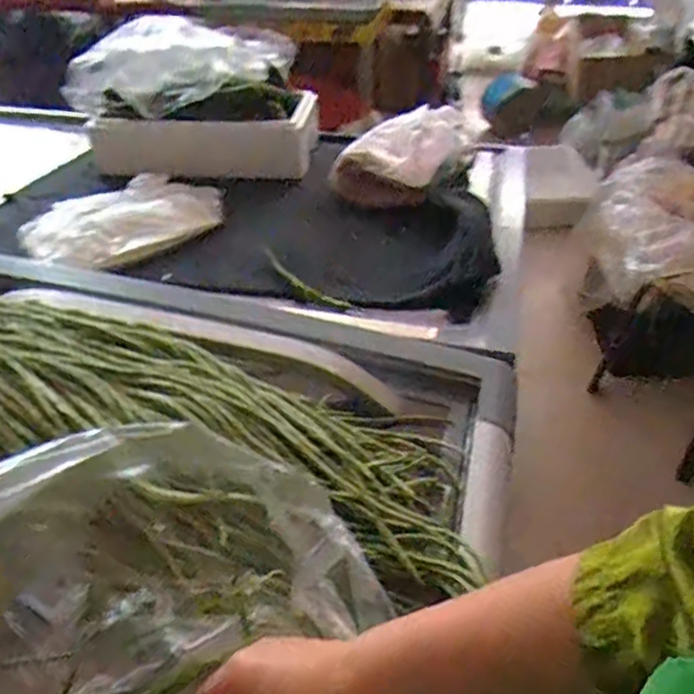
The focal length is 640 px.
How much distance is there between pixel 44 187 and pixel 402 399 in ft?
2.921

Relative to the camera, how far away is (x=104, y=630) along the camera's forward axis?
484mm

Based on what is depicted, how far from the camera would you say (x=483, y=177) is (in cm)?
124.2

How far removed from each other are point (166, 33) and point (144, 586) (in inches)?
39.00

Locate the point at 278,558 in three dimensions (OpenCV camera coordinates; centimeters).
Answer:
(-5.6, 17.2, 52.6)

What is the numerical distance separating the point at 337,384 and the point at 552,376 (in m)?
1.554

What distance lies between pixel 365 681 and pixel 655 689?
0.630ft

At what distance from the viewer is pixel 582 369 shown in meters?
2.125

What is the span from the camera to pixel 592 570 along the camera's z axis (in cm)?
33.3

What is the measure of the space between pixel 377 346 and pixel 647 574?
0.493 m

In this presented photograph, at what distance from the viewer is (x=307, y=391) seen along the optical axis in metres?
0.727

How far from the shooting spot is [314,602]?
498mm

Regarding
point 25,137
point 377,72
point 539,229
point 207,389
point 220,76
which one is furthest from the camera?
point 539,229

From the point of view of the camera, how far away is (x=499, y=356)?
2.623 ft

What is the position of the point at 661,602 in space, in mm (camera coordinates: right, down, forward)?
(149, 121, 306)

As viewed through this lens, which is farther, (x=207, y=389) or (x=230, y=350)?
(x=230, y=350)

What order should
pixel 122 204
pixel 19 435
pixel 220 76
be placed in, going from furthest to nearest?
1. pixel 220 76
2. pixel 122 204
3. pixel 19 435

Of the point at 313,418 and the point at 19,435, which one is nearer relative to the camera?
the point at 19,435

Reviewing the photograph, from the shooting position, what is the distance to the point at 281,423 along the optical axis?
626 mm

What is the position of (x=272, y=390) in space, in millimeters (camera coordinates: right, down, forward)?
(-77, 45, 666)

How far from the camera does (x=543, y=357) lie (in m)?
2.099

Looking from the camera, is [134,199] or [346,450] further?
[134,199]

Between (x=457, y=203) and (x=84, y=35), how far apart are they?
195.6 centimetres
